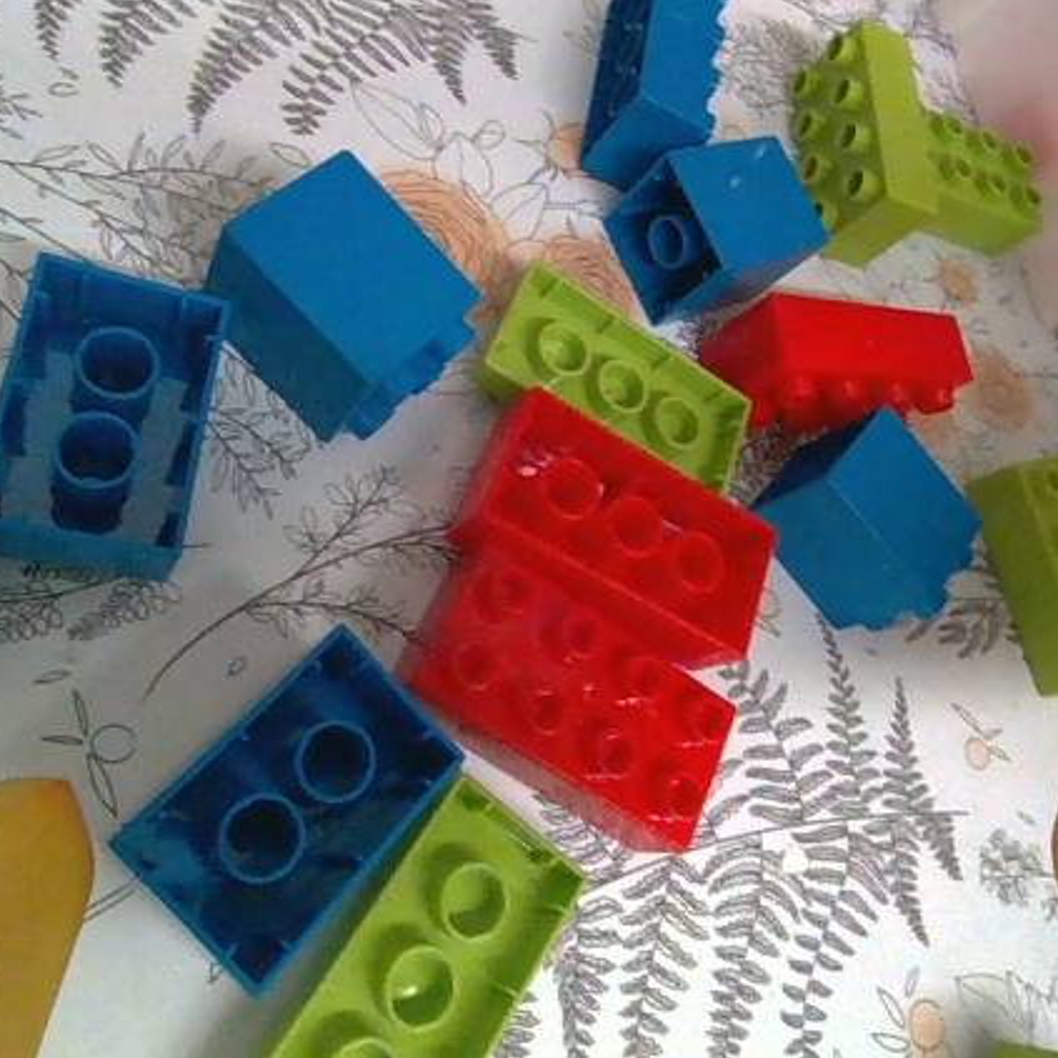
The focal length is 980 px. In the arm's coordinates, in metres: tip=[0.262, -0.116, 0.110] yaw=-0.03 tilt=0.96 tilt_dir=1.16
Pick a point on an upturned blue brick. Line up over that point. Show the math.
Upturned blue brick: pixel (281, 799)
Going straight down, the gripper lands at: (351, 847)
Error right in the picture: about -0.012 m
Error up in the picture: about 0.008 m
Picture right, in the arm's axes = (cos(yaw), sin(yaw)) = (cos(-0.03), sin(-0.03)) = (1.000, -0.030)
Picture up, in the arm's axes = (-sin(yaw), cos(yaw)) = (0.030, 1.000)
Move = error right * picture right + error up * picture up = -0.012 * (1.000, -0.030) + 0.008 * (0.030, 1.000) = (-0.012, 0.008) m
Goal = tip + move = (0.262, -0.116) + (-0.012, 0.008) = (0.250, -0.108) m
Length of the move = sqrt((-0.012)^2 + 0.008^2) = 0.014 m
Lined up before moving (within 0.02 m)? 0.014 < 0.02, so yes
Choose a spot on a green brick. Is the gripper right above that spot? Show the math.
Green brick: pixel (421, 939)
Going straight down, the gripper lands at: (351, 847)
Error right in the picture: about 0.016 m
Error up in the picture: about -0.014 m
Picture right, in the arm's axes = (cos(yaw), sin(yaw)) = (cos(-0.03), sin(-0.03)) = (1.000, -0.030)
Picture up, in the arm's axes = (-sin(yaw), cos(yaw)) = (0.030, 1.000)
Move = error right * picture right + error up * picture up = 0.016 * (1.000, -0.030) + (-0.014) * (0.030, 1.000) = (0.016, -0.014) m
Goal = tip + move = (0.262, -0.116) + (0.016, -0.014) = (0.278, -0.130) m
Length of the move = sqrt(0.016^2 + (-0.014)^2) = 0.021 m
Lined up (within 0.02 m)? 0.021 >= 0.02, so no
